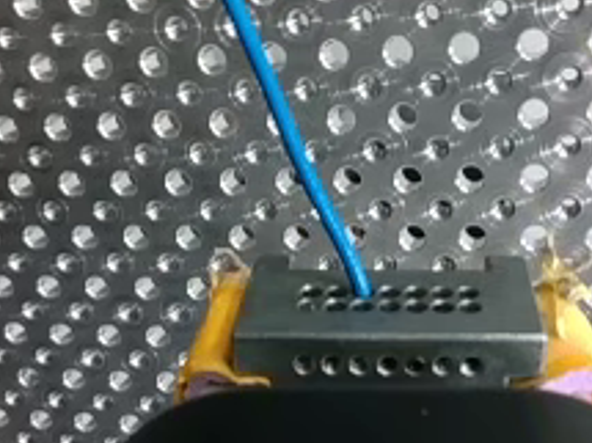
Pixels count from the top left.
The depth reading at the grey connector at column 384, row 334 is 5 inches.
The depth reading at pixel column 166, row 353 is 13 inches.
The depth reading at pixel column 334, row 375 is 5 inches.
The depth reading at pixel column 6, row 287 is 13 inches.
